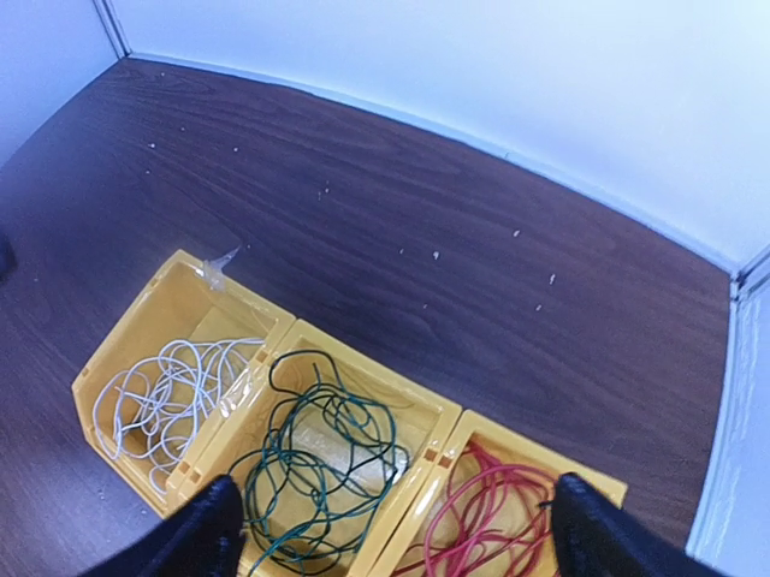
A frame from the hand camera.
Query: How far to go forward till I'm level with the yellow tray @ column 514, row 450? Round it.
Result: About 0.10 m.
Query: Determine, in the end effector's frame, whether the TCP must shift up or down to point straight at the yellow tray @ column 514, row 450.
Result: The gripper should go down.
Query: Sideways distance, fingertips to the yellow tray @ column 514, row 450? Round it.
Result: Should be 0.07 m to the right.
